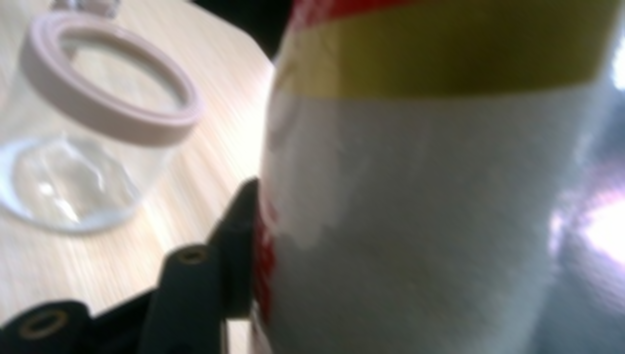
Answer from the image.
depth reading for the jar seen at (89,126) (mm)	140
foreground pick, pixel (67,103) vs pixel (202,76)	pixel (67,103)
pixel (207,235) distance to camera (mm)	246
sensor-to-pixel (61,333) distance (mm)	55
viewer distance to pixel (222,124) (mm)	375
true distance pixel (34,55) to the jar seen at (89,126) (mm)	32
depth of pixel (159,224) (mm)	224
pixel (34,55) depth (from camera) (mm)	128
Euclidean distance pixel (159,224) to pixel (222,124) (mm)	178
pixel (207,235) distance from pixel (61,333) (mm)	195
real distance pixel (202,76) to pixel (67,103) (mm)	309
